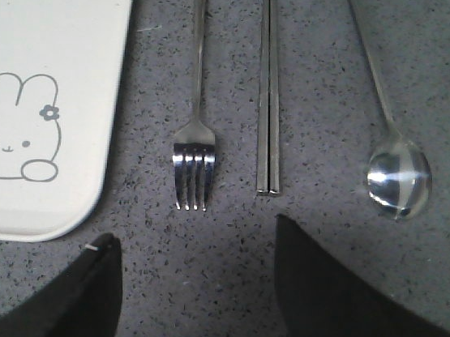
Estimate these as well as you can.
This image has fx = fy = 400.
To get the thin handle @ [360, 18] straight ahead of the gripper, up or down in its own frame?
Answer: Shift up.
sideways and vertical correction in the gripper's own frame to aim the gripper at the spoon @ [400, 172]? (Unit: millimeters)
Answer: Move the gripper 117mm to the right and 23mm down.
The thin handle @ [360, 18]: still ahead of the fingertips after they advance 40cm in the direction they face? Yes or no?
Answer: No
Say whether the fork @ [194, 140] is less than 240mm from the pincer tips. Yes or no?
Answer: Yes
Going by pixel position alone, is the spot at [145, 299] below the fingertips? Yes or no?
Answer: Yes.
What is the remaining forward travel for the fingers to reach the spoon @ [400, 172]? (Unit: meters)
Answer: It's 0.118m.
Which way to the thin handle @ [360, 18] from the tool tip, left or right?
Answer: Going by the photo, right.
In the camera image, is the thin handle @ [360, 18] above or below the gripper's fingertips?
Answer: In the camera image, the thin handle @ [360, 18] is above the gripper's fingertips.
